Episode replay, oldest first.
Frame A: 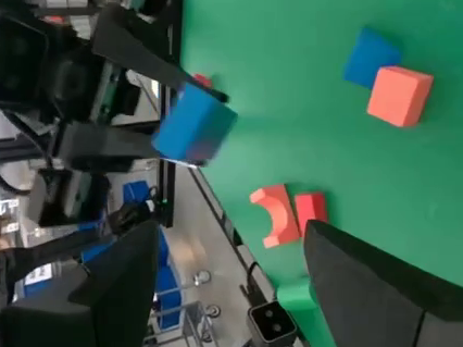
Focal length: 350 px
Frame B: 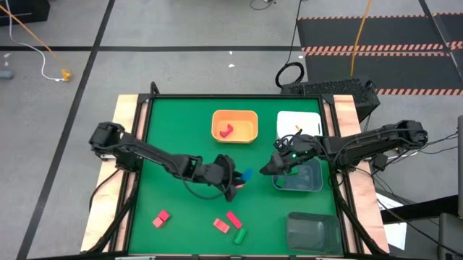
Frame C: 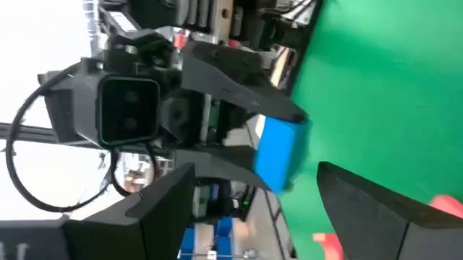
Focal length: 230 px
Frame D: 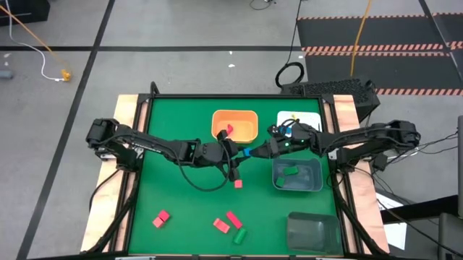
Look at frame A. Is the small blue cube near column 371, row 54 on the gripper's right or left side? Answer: The answer is right.
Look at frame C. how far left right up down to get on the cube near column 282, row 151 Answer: The move is 11 millimetres to the right and 11 millimetres up.
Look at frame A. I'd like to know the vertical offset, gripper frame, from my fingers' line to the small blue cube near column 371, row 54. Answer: A correction of 48 millimetres up.
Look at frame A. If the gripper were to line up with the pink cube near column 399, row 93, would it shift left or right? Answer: Right.
